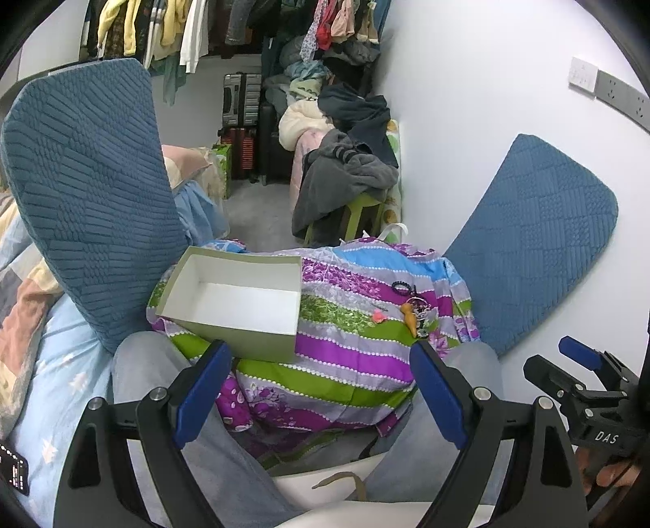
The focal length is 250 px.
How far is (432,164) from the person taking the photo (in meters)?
0.84

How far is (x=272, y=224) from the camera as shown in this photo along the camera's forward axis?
1.46 m

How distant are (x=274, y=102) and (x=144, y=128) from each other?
1344 mm

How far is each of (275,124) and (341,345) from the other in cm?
152.9

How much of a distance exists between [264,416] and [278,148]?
159.7cm

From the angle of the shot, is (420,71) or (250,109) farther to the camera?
(250,109)

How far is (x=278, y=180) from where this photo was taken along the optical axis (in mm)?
1833

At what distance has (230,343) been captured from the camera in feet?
1.27

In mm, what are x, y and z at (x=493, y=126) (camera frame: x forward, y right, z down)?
(492, 494, -414)

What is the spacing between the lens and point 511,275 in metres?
0.45

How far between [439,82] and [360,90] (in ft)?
2.40

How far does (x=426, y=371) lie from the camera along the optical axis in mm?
95

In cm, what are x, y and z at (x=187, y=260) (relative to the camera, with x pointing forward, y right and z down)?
(46.8, -27.3, -2.6)

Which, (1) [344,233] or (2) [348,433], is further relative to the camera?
(1) [344,233]

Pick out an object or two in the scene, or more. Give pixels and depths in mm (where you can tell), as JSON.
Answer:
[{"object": "pink flower clip", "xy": [378, 316], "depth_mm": 551}, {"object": "black beaded bracelet", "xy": [400, 288]}, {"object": "light blue bedsheet", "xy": [61, 365]}, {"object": "orange carrot-shaped charm", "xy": [410, 321], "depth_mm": 543}, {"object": "clothes-piled green stool", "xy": [357, 203], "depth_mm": 947}]

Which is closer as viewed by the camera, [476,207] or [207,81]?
[476,207]

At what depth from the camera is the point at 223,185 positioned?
0.96 m

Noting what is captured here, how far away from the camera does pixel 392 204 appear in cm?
108.9
